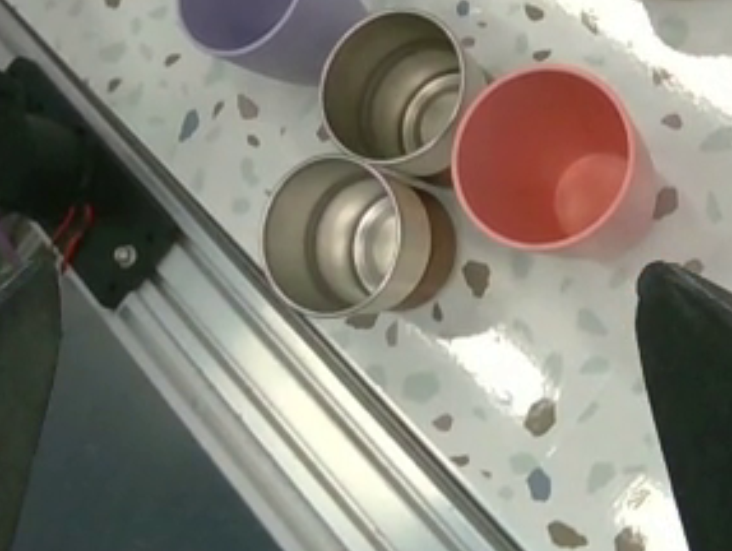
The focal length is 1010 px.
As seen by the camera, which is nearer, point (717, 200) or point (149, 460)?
point (717, 200)

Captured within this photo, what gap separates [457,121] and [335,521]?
22.7 centimetres

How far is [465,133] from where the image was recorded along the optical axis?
1.398 ft

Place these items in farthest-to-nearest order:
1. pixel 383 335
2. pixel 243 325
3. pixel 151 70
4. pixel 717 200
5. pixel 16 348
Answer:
pixel 151 70, pixel 243 325, pixel 383 335, pixel 717 200, pixel 16 348

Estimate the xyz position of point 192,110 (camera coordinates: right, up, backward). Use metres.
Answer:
(-0.110, 0.104, -0.629)

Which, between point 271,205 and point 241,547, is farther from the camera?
point 241,547

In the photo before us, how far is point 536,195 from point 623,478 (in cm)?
13.9

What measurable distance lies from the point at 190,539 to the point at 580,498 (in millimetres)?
226

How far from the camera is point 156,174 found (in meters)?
0.636

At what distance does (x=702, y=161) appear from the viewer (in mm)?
483

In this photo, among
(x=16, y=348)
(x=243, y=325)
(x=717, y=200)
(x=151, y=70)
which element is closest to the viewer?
(x=16, y=348)

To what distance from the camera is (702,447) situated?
0.124m

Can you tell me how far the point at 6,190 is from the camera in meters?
0.575

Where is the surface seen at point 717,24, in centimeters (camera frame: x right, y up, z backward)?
(17.4, 12.4, -48.6)

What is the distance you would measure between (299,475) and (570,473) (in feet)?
0.488

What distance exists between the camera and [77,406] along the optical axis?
0.636 meters

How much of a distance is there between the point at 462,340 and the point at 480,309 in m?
0.018

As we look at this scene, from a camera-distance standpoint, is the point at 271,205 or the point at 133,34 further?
the point at 133,34

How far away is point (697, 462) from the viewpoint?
0.126 meters

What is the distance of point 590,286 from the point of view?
1.646 ft

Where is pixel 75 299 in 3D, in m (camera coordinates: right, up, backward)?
(-0.187, -0.015, -0.649)

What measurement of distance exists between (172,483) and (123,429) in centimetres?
4.8

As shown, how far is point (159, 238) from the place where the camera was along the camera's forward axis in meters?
0.617
